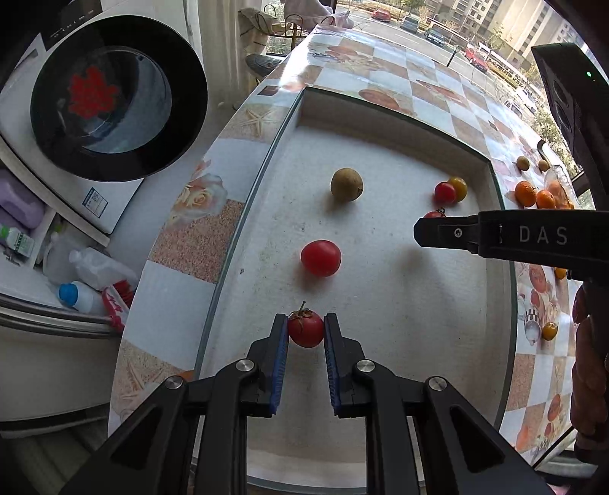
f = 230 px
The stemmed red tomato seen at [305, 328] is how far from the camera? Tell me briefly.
Roughly 0.113 m from the viewpoint.
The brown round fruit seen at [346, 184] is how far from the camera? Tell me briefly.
Roughly 0.150 m from the viewpoint.
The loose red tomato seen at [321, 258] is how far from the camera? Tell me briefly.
Roughly 0.135 m from the viewpoint.
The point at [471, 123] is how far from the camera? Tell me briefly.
Roughly 0.257 m from the viewpoint.
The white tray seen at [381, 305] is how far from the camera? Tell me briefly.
Roughly 0.148 m from the viewpoint.
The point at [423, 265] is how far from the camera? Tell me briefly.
Roughly 0.162 m from the viewpoint.
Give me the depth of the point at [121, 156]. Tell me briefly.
0.445 m.
